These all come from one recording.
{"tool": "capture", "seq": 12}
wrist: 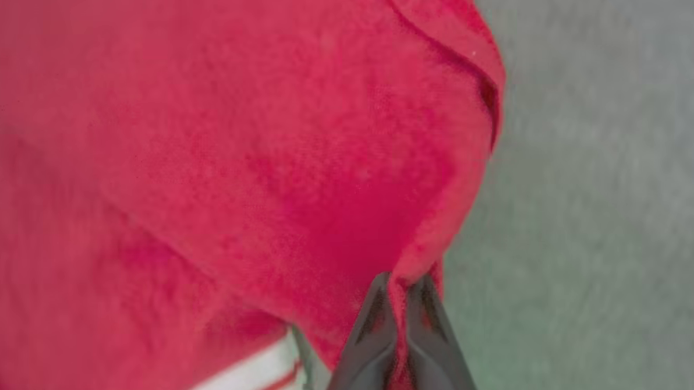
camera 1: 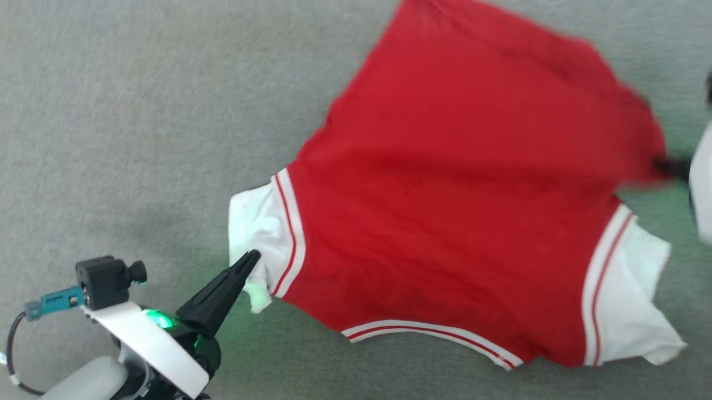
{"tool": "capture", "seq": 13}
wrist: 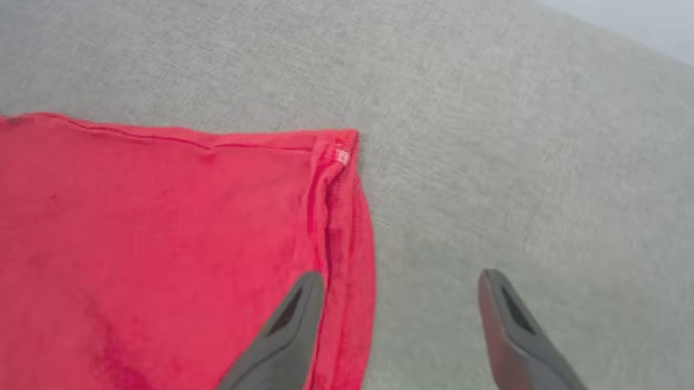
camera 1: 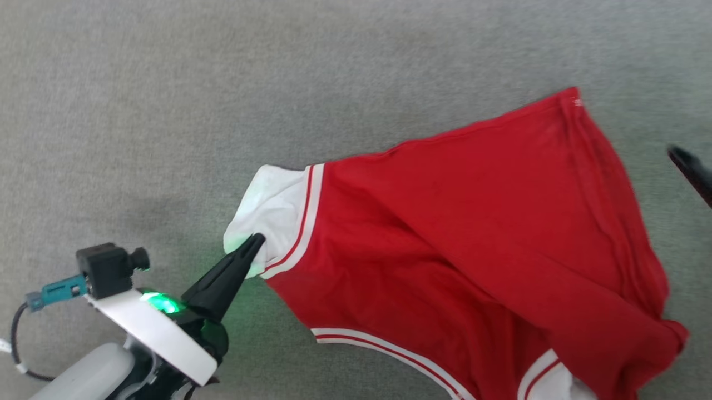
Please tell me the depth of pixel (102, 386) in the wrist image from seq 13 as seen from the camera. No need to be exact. Approximately 196 millimeters
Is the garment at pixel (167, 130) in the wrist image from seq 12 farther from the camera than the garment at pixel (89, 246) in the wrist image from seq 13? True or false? False
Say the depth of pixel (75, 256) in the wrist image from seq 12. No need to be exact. Approximately 176 millimeters
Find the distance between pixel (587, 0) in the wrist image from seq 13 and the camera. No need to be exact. Approximately 378 millimeters
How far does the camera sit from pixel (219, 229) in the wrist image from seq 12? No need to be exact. Approximately 154 millimeters
